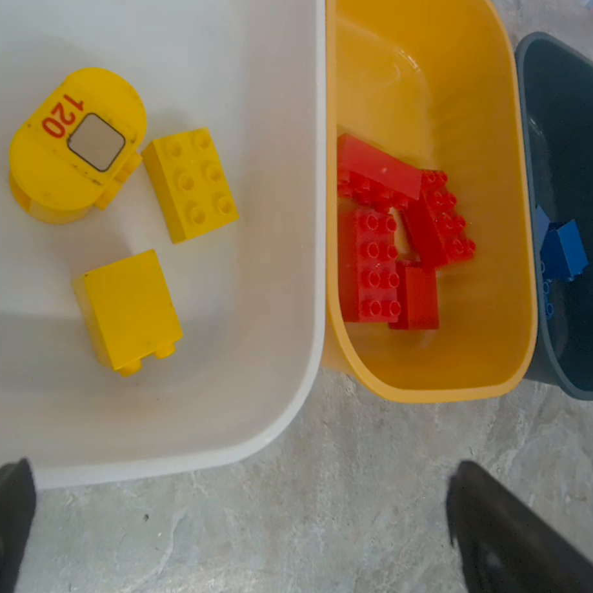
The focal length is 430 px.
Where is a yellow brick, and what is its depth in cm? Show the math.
Position in the image: (179, 158)
Endpoints: (157, 195), (223, 171)
Size in pixels = √((223 − 157)² + (195 − 171)²) = 70 px
True size ≈ 3.5 cm
Distance from the camera = focal length × true size ÷ size in pixels = 430 × 3.5 ÷ 70 = 21.5 cm
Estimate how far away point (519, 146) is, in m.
0.282
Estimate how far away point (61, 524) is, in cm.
18.6
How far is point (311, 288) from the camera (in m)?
0.188
